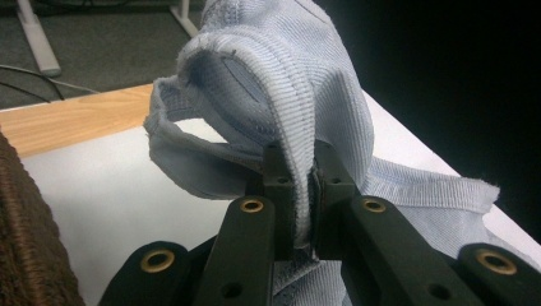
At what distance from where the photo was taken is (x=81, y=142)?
0.341m

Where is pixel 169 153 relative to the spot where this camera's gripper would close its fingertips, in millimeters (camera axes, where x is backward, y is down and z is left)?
(-25, -2, 60)

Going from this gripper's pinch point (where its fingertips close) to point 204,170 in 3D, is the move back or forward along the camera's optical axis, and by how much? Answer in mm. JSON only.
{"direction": "forward", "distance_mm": 30}

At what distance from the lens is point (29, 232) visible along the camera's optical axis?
15.1 cm

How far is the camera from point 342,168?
8.9 centimetres

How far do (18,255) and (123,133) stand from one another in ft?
0.741

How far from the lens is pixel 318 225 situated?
0.083m

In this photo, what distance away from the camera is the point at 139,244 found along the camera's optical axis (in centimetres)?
27.1

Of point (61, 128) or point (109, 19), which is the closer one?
point (61, 128)

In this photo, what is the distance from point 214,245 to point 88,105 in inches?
16.12

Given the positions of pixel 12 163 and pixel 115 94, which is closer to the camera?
pixel 12 163

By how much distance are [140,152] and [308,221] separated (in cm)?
30.2

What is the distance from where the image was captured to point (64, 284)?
18.2 cm

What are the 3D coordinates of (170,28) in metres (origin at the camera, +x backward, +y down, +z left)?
(-1.618, -0.735, 0.588)

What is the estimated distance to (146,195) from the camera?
304 millimetres

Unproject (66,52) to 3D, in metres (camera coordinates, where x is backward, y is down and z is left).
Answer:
(-1.255, -0.462, 0.930)

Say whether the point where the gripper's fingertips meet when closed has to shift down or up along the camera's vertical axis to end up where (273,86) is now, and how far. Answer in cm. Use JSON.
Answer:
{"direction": "up", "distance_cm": 2.2}

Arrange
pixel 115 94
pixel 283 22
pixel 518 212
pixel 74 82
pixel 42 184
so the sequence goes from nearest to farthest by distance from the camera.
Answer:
pixel 283 22, pixel 42 184, pixel 115 94, pixel 518 212, pixel 74 82

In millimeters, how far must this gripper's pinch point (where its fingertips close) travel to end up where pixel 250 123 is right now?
25

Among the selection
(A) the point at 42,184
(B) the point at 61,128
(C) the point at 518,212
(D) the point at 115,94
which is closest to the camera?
(A) the point at 42,184

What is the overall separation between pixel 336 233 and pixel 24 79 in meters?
1.472

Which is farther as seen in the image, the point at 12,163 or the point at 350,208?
the point at 12,163

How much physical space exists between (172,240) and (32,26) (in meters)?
1.530

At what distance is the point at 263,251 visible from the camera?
5.8 centimetres

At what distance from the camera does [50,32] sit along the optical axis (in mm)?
1310

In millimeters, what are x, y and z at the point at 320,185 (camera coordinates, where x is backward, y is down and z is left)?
(-83, 10, -15)

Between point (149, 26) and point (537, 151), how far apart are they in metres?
1.752
